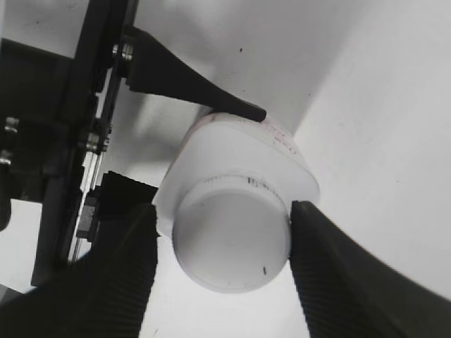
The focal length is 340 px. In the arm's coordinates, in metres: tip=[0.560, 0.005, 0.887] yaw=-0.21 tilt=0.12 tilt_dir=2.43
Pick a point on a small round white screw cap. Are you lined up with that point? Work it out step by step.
Small round white screw cap: at (232, 243)
Going straight down, the gripper lands at: (223, 228)
Error right in the image: about 0.004 m
Error up in the image: about 0.001 m
Image right, in the arm's axes = (cos(yaw), sin(yaw)) = (cos(-0.21), sin(-0.21)) = (0.978, -0.208)
Image up, in the arm's axes = (-sin(yaw), cos(yaw)) = (0.208, 0.978)
Move = error right * image right + error up * image up = 0.004 * (0.978, -0.208) + 0.001 * (0.208, 0.978) = (0.004, 0.000) m
New position = tip + move = (0.560, 0.005) + (0.004, 0.000) = (0.564, 0.005) m
Length of the move = sqrt(0.004^2 + 0.000^2) = 0.004 m
Lined up (within 0.02 m)? 0.004 < 0.02, so yes
